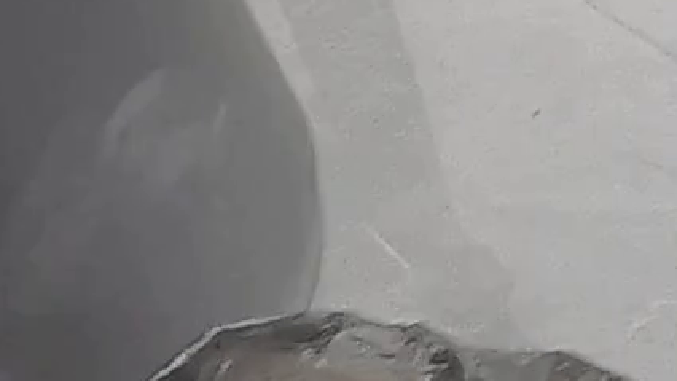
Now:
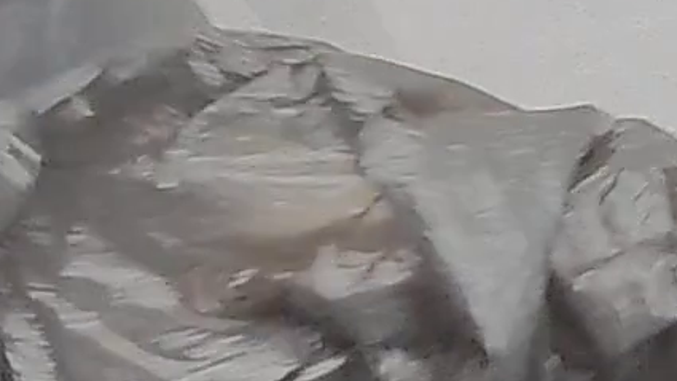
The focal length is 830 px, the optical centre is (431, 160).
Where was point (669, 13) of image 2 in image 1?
out of view
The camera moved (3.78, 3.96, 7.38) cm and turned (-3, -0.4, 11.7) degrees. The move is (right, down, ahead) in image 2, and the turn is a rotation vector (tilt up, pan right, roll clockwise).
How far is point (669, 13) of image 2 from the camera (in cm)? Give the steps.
Same point in image 1: out of view, so can't triangulate
Depth: about 39.9 cm
